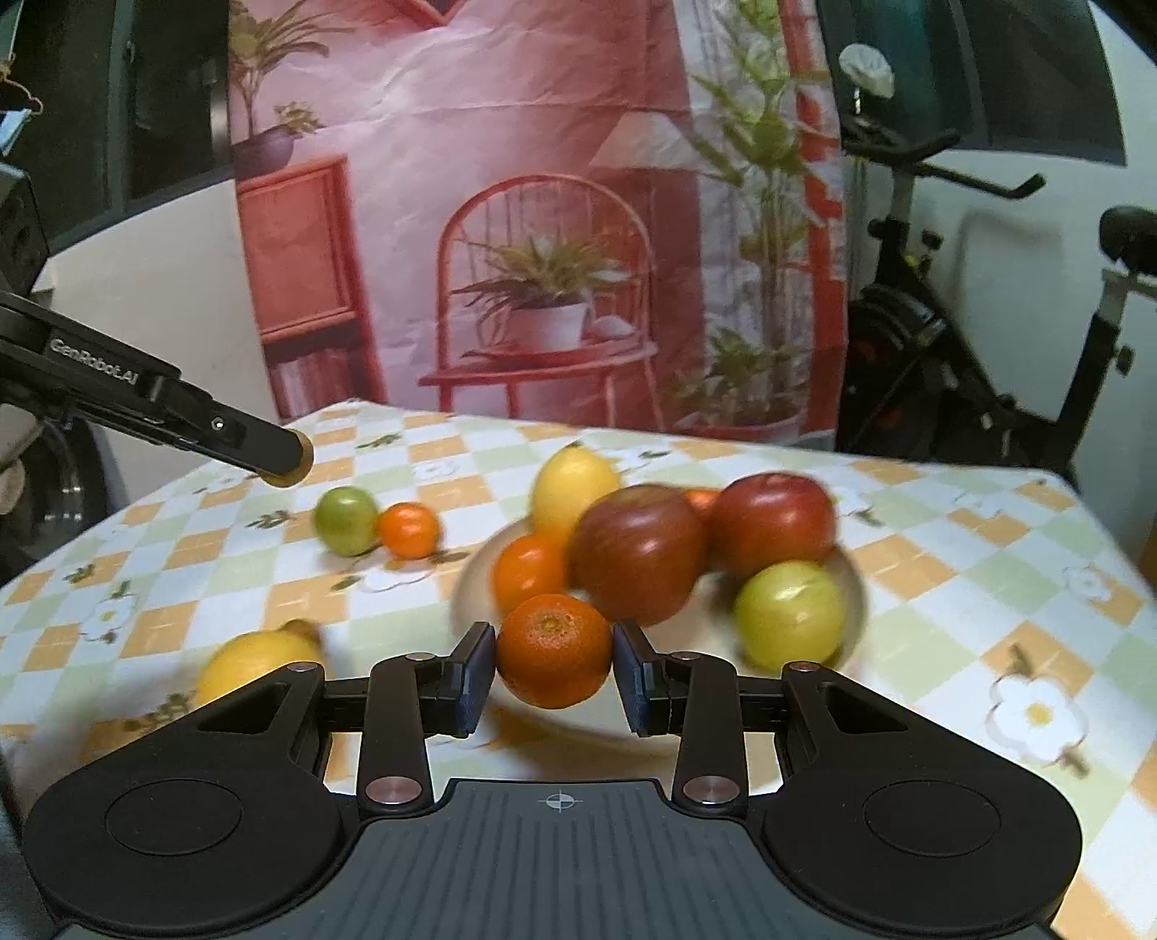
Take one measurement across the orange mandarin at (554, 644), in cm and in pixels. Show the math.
True size: about 3.1 cm
Opposite edges: (552, 709), (556, 594)
Size in the image = sqrt((556 - 552)^2 + (709 - 594)^2) = 115 px
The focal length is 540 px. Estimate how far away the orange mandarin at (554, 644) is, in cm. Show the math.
Distance = focal length * true size / size in the image = 540 * 3.1 / 115 = 14.6 cm
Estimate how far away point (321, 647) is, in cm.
24.2
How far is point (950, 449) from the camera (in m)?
0.97
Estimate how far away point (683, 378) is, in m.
1.06
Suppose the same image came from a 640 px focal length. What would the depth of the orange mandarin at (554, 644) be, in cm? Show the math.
Distance = focal length * true size / size in the image = 640 * 3.1 / 115 = 17.3 cm
